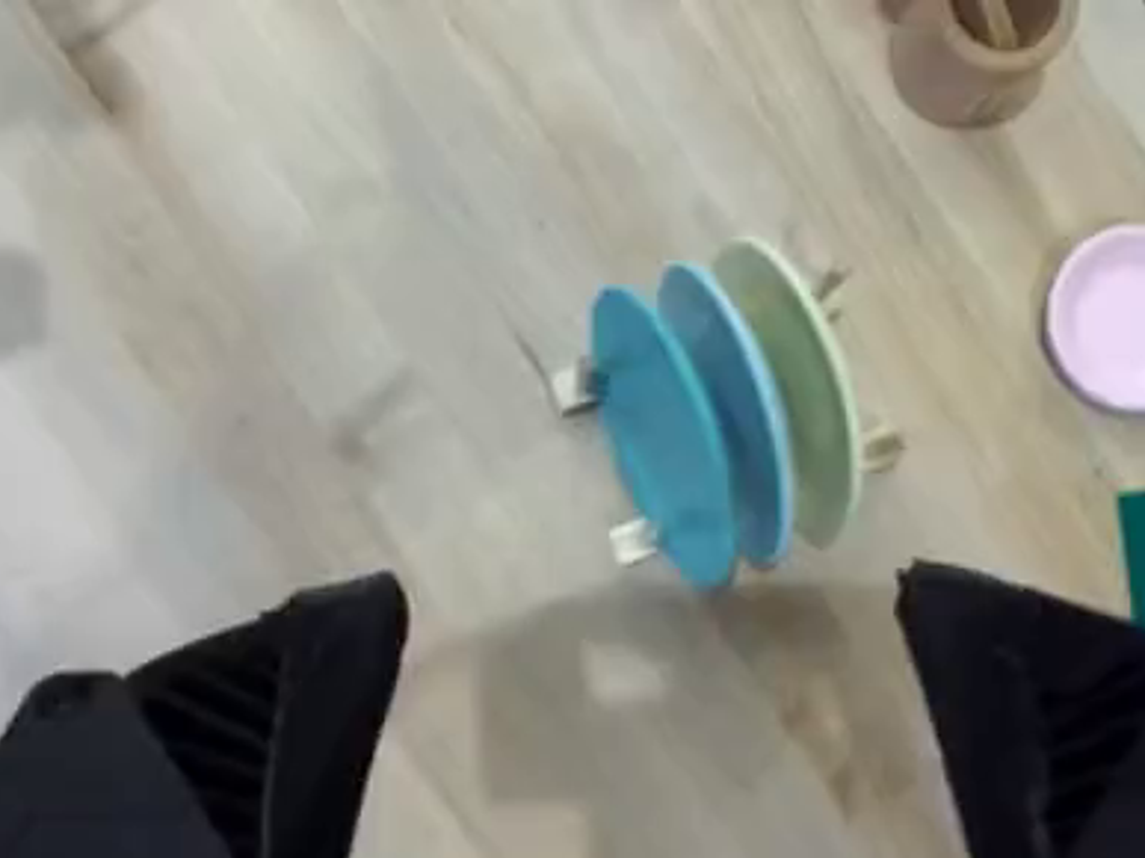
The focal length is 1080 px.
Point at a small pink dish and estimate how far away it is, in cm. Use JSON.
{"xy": [1134, 315], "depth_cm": 46.8}
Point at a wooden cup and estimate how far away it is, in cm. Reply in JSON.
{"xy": [977, 54], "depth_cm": 41.4}
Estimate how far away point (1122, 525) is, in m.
0.473
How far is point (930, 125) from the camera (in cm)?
47.1
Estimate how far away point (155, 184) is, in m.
0.446
